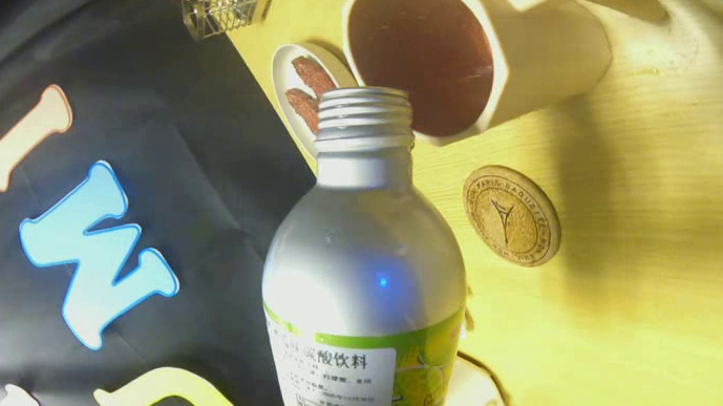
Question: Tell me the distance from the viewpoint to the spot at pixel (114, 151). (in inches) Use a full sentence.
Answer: In this image, the depth of the spot at pixel (114, 151) is roughly 22 in.

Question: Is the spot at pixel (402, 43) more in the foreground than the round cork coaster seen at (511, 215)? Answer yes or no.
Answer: yes

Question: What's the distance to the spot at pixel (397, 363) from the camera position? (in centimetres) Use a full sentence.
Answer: Looking through the camera, the spot at pixel (397, 363) is about 8 cm away.

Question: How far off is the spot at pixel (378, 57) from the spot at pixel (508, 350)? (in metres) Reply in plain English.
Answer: Straight-line distance, the spot at pixel (508, 350) to the spot at pixel (378, 57): 0.42 m.

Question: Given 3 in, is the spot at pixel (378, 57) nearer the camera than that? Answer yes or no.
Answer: no

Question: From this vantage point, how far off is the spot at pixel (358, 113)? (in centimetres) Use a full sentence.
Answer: The spot at pixel (358, 113) appears at a camera distance of 9 cm.

